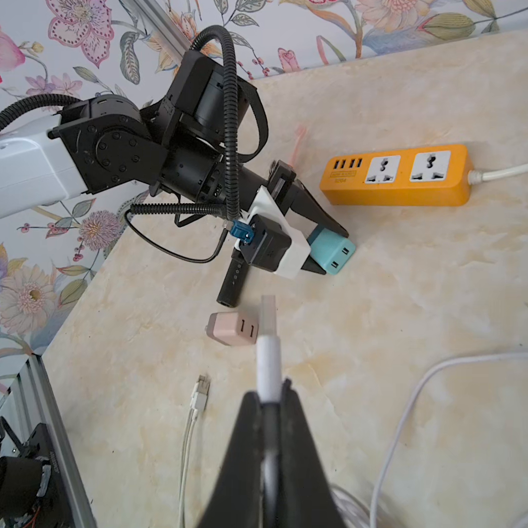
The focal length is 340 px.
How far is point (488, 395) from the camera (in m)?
0.247
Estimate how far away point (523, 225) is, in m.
0.288
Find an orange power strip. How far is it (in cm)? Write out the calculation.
Pixel: (408, 177)
Endpoints: (323, 175), (467, 175)
Size in pixels = 467 - 323 = 144 px
True size ≈ 15.7 cm
Depth = focal length * true size / size in pixels = 340 * 15.7 / 144 = 37.1 cm
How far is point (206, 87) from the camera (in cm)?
29.2
